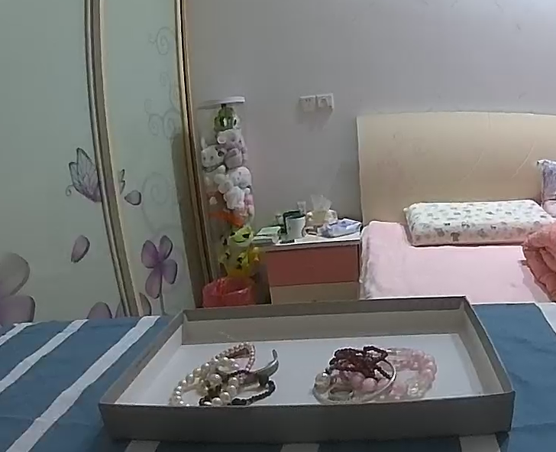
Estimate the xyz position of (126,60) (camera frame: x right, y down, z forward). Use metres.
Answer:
(-0.659, -0.727, 1.858)

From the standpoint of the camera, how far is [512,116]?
6.970 feet

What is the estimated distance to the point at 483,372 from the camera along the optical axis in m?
0.362

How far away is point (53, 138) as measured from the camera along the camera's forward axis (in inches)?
56.01

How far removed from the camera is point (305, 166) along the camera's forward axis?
7.972 ft

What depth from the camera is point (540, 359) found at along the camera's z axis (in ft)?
1.249

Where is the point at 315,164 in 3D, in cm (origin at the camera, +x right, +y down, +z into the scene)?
(18.7, -31.8, 241.8)

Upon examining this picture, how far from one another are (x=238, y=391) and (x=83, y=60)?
62.44 inches

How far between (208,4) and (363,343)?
240.0 cm

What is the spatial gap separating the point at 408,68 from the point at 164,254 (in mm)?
1486

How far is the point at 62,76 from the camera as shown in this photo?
1458 mm

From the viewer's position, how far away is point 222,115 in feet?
7.570

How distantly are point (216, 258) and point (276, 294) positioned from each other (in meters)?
0.517

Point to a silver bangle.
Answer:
[376, 375]

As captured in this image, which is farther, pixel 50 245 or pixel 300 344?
pixel 50 245

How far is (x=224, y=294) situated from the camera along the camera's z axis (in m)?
2.215

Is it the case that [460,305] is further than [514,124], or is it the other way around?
[514,124]

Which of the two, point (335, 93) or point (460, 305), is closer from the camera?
point (460, 305)

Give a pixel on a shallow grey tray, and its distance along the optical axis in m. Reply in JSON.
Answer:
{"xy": [304, 424], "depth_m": 0.309}
